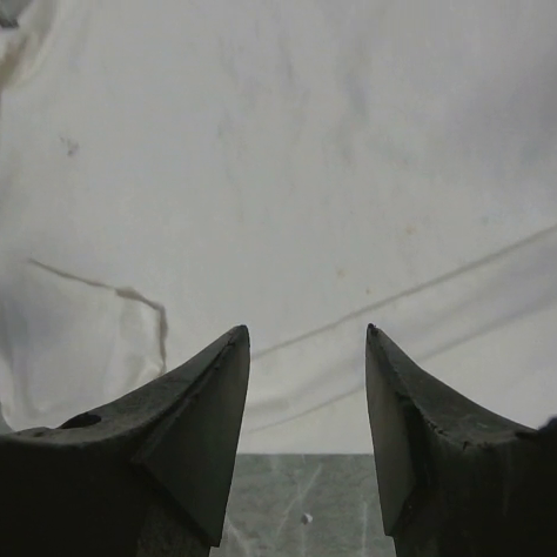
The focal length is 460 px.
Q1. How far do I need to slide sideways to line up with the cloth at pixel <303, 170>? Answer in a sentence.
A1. Relative to the jaws, the side-to-side position of the cloth at pixel <303, 170> is 0.7 cm to the left.

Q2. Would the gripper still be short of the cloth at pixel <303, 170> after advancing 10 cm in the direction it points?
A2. yes

